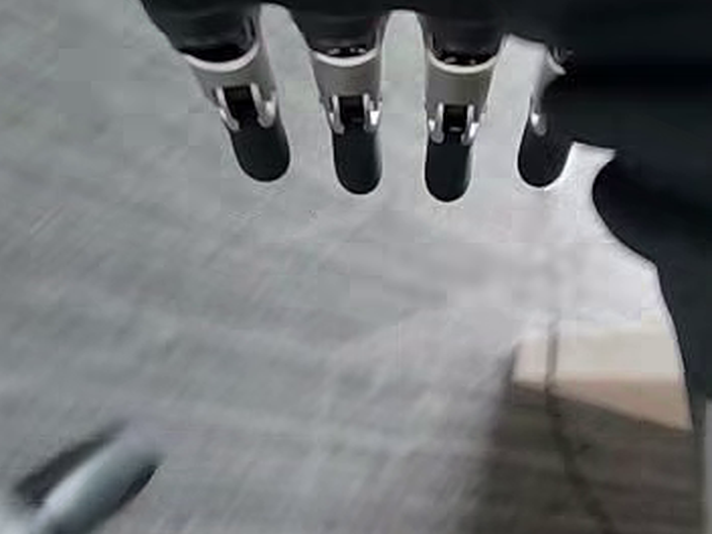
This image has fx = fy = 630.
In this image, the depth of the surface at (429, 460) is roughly 0.731 m.
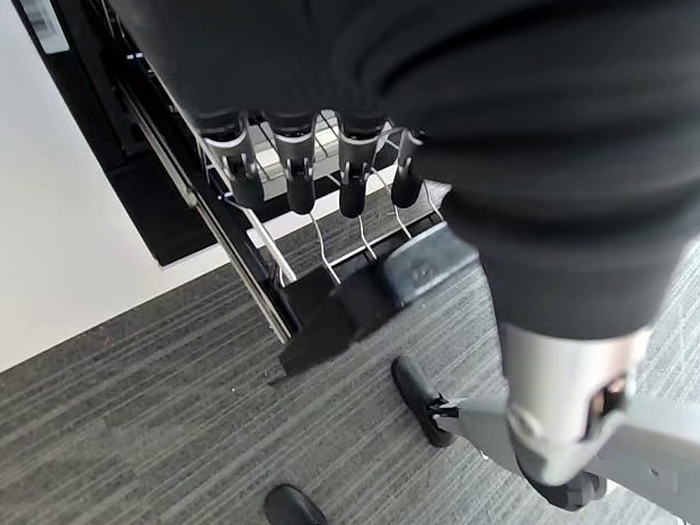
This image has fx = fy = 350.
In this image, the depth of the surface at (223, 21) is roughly 0.063 m.
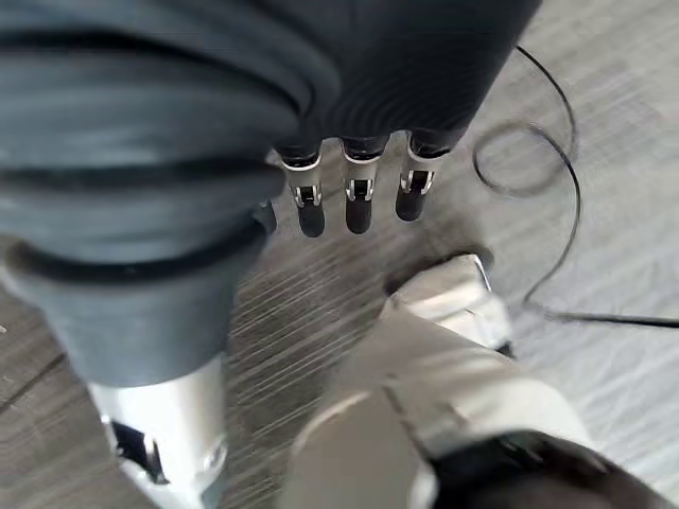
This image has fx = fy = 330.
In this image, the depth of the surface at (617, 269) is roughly 0.594 m.
